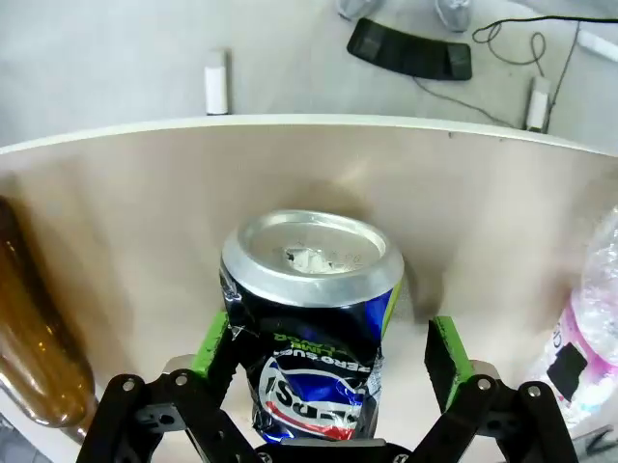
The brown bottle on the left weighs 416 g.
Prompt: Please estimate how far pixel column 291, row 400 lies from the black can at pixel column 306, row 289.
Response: 4.5 cm

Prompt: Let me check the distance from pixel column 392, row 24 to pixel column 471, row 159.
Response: 79.6 cm

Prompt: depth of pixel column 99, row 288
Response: 13.9 cm

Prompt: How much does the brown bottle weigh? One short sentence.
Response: The brown bottle weighs 416 g.

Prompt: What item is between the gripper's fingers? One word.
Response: Can

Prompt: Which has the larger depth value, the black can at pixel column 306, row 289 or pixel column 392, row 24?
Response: Pixel column 392, row 24

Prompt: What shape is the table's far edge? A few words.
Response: A curved arc

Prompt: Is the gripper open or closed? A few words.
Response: It is open

